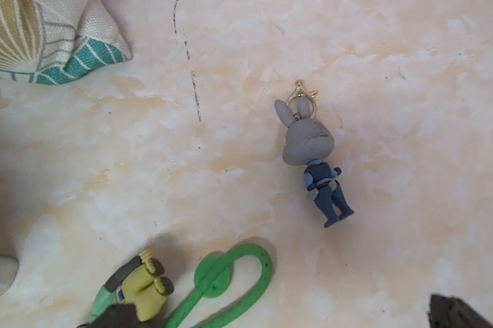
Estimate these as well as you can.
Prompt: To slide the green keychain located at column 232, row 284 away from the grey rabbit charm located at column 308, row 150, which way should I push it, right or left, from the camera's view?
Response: left

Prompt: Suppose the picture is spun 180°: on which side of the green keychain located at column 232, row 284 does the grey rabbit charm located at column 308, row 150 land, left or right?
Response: left

